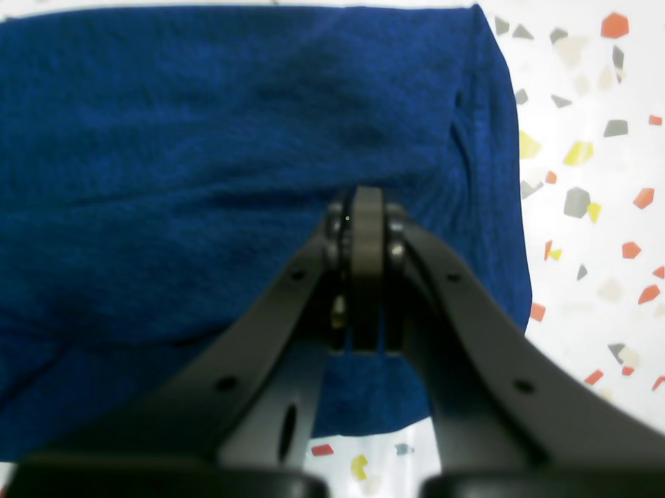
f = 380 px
In this picture, how far from the camera is the point at (387,420) in mm? No need to be exact. 171
What's the range from the camera to the point at (32,21) in mm? No need to be exact. 166
Who's closer to the camera, the point at (409,280) or the point at (645,252)? point at (409,280)
Tell me the distance from the camera to the point at (409,445). Answer in mm. No need to be exact. 179
Now find how far the point at (244,175) is from the point at (32,21). Answer in mm. No need to be exact. 104
What's the depth of the point at (244,175) in this frame in mm? No need to be exact. 167
please estimate depth for the point at (74,23)
Answer in mm. No need to be exact. 166
